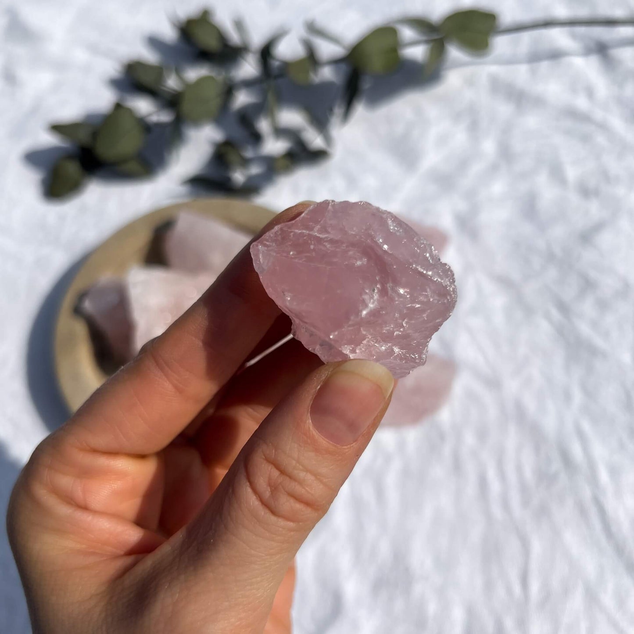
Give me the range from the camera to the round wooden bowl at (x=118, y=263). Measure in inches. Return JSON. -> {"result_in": 16.8}
